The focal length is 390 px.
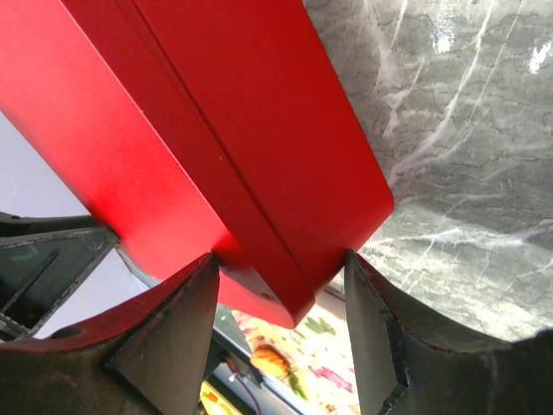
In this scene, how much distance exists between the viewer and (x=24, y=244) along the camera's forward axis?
0.254 meters

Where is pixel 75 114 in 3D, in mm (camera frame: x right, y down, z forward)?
(-72, -33, 143)

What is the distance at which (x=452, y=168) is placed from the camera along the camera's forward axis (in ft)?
0.429

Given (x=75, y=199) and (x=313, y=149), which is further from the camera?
(x=75, y=199)

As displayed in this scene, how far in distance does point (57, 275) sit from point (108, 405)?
0.227 metres

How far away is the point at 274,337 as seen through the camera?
38.4 centimetres

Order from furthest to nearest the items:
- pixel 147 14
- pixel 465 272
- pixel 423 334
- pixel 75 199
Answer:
1. pixel 75 199
2. pixel 465 272
3. pixel 147 14
4. pixel 423 334

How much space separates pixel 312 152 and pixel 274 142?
16 mm

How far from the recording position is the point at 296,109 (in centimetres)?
12.7

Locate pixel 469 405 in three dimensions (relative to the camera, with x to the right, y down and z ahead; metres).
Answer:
(0.023, 0.024, 0.045)

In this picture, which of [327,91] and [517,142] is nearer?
[517,142]

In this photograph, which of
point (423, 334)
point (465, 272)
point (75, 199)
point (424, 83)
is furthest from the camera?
point (75, 199)

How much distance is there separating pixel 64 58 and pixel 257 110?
56 millimetres

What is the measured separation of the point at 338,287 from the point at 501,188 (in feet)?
0.426

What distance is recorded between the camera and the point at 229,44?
11.2cm

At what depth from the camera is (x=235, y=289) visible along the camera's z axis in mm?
156

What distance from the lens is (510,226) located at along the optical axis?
0.127m

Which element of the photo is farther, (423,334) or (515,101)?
(515,101)

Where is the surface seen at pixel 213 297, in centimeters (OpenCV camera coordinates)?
(-2.1, 3.0, 13.2)

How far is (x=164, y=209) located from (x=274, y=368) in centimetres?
31.4

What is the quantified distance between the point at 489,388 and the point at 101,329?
2.65 inches

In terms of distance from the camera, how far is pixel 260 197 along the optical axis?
12.1 centimetres

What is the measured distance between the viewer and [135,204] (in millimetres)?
170
